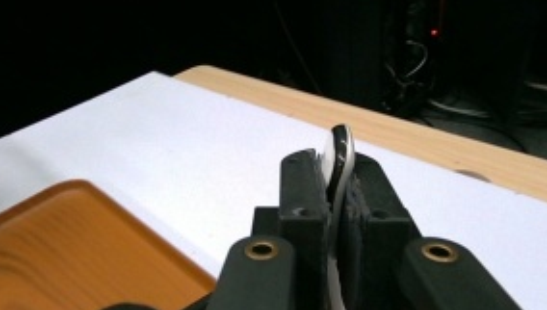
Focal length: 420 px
pixel (522, 189) z distance from camera (cm) = 40.5
farther item, pixel (309, 226) vs pixel (542, 103) = pixel (542, 103)
pixel (289, 81) camera range (cm) = 161.0
lens-to-pixel (164, 268) distance (cm) = 35.1
depth to pixel (287, 230) (cm) = 7.6
pixel (235, 272) z distance from camera (cm) = 6.4
